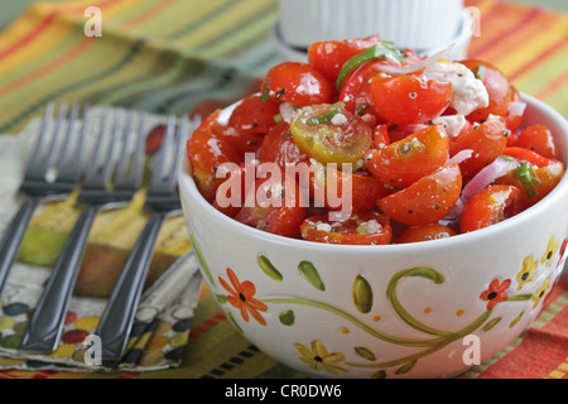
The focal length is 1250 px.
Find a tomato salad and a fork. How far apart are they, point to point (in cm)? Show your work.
Tomato salad: pixel (379, 147), depth ≈ 45.6 cm
Fork: pixel (143, 246), depth ≈ 56.3 cm
Gap across the image ≈ 10.6 cm
Depth gap = 56.3 - 45.6 = 10.7 cm
Distance = √(gap across the image² + depth gap²) = √(10.6² + 10.7²) = 15.1 cm
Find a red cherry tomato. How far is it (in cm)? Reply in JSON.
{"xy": [349, 230], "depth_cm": 44.9}
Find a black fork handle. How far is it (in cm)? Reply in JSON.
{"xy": [128, 293], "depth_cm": 52.9}
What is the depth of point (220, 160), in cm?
48.1
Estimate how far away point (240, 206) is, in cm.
47.1
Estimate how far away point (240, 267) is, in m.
0.460
